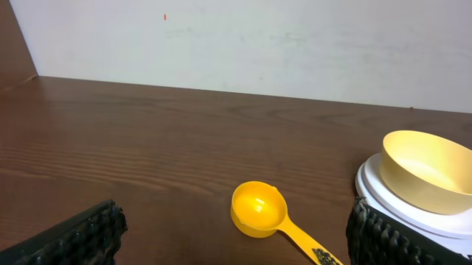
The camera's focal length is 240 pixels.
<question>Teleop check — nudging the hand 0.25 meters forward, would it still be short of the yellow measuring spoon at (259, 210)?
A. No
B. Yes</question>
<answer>A. No</answer>
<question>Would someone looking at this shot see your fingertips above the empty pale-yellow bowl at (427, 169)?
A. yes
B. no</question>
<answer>B. no</answer>
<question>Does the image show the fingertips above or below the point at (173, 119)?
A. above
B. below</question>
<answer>B. below</answer>
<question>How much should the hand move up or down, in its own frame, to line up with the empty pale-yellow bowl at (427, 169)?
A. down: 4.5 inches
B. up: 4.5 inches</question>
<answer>A. down: 4.5 inches</answer>
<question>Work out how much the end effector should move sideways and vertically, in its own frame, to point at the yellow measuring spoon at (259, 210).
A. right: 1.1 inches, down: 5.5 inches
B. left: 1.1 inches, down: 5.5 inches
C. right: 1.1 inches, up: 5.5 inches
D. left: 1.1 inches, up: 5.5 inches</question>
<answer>A. right: 1.1 inches, down: 5.5 inches</answer>
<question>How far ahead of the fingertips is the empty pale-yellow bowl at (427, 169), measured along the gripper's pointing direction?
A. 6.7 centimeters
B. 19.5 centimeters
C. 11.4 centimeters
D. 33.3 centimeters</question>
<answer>B. 19.5 centimeters</answer>
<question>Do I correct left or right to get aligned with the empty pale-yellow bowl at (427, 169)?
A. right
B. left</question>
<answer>A. right</answer>
